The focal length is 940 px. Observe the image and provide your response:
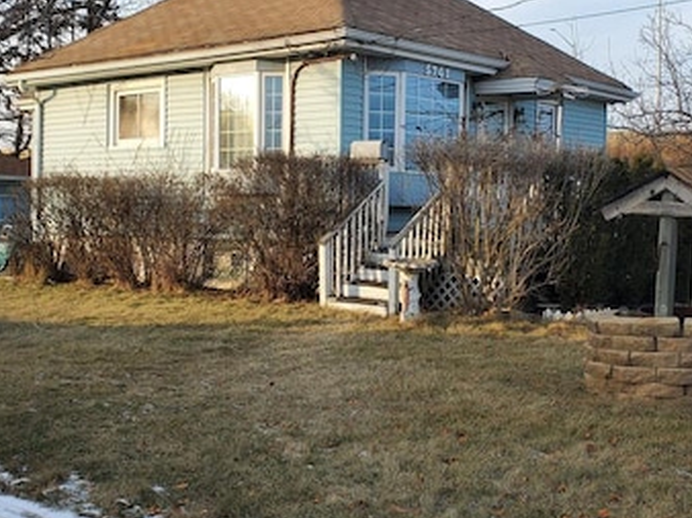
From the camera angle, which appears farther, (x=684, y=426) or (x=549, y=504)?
(x=684, y=426)

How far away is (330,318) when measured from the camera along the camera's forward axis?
11478 millimetres

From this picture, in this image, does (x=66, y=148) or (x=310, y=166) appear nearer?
(x=310, y=166)

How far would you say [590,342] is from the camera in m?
7.26

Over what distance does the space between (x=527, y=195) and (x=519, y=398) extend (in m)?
4.07

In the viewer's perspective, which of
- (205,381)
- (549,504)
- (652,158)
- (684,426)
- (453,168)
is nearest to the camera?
(549,504)

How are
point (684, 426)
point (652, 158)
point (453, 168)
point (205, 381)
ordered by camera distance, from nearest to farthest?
point (684, 426)
point (205, 381)
point (453, 168)
point (652, 158)

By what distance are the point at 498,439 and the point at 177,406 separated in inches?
98.2

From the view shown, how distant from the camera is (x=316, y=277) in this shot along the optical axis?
41.9 ft

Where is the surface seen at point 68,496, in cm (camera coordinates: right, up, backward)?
(-156, -133, -535)

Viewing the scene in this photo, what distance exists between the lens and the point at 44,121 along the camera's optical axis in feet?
63.4

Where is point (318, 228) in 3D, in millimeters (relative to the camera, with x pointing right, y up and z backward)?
(-370, 418, -12559)

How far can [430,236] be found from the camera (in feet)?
37.9

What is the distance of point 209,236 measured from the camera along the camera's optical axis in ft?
44.8

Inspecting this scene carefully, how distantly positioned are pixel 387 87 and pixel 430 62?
87 centimetres

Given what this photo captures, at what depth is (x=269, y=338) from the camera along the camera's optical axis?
1020cm

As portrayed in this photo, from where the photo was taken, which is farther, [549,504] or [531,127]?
[531,127]

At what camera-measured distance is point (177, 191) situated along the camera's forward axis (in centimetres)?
1412

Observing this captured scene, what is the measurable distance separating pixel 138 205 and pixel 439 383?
793 centimetres

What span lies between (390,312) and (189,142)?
22.3 ft

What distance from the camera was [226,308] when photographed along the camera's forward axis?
12.5 meters

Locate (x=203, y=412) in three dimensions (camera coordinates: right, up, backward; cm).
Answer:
(-105, -112, -697)

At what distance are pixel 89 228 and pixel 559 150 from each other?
7.84 meters
